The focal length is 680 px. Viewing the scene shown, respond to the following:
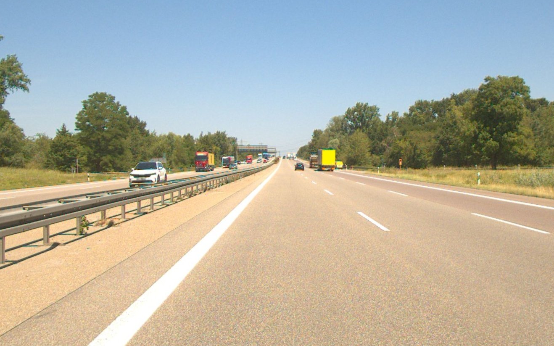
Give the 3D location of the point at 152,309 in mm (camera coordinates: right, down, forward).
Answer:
(-1285, 1343, 7105)

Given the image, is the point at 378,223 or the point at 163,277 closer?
the point at 163,277

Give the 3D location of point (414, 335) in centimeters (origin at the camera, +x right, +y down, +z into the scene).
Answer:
(124, 139, 611)

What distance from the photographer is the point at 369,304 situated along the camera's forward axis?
7374 millimetres

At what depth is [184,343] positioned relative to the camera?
583cm

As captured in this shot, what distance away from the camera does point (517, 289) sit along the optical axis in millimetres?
8240

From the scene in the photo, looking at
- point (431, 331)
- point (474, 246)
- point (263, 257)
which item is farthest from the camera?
point (474, 246)

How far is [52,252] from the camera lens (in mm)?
11777

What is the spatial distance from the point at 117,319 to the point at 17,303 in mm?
1525

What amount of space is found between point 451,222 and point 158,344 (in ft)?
44.0

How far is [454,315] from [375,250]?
501cm

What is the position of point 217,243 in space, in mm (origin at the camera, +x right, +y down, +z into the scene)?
(-1117, 1274, 12972)

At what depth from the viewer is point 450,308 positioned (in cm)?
715

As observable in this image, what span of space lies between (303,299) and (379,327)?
1398 mm

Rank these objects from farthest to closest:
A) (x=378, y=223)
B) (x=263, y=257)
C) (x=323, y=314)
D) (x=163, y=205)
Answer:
(x=163, y=205)
(x=378, y=223)
(x=263, y=257)
(x=323, y=314)

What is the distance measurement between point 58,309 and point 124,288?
1.29 metres

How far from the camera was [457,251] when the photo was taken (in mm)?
11912

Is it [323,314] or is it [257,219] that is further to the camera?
[257,219]

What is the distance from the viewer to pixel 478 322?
653 centimetres

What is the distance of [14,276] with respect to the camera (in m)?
9.22

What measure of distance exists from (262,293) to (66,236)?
7.55 meters

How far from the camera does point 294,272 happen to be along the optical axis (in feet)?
31.2

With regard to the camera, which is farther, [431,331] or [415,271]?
[415,271]
